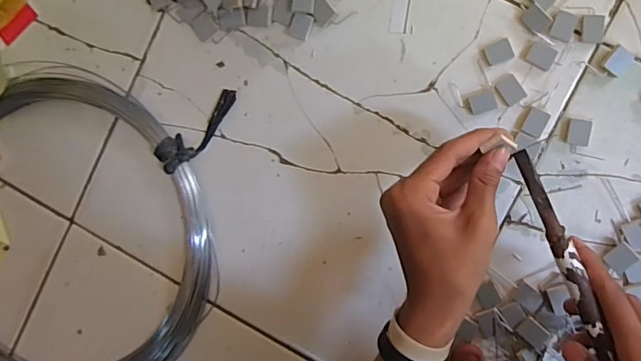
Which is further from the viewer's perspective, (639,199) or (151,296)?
(151,296)

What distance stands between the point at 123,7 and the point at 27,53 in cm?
11.8

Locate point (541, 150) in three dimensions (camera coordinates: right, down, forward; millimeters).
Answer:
(204, -27, 421)

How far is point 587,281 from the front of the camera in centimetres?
31.0

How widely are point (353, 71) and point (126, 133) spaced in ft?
0.815

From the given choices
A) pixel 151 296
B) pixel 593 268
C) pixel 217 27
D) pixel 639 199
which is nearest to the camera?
pixel 593 268

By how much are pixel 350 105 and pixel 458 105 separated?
105mm

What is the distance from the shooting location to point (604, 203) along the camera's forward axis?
1.340 feet

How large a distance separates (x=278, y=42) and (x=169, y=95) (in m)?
0.128

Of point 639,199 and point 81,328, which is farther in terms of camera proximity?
point 81,328

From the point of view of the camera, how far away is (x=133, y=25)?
526mm

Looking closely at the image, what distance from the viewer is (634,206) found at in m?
0.397

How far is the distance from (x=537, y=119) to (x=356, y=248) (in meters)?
0.214

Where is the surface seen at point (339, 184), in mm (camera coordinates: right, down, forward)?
(21, 3, 484)

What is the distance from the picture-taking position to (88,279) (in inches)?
22.71

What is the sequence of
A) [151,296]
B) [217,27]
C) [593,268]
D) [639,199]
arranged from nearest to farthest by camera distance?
[593,268]
[639,199]
[217,27]
[151,296]

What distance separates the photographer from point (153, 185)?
0.547 metres

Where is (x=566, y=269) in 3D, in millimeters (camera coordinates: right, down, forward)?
(168, 62, 314)

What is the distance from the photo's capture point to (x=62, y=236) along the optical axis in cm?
57.8

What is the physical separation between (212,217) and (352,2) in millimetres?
256

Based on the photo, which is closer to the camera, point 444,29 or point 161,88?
point 444,29

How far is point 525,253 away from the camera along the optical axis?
0.437 meters

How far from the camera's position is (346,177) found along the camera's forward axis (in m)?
0.481
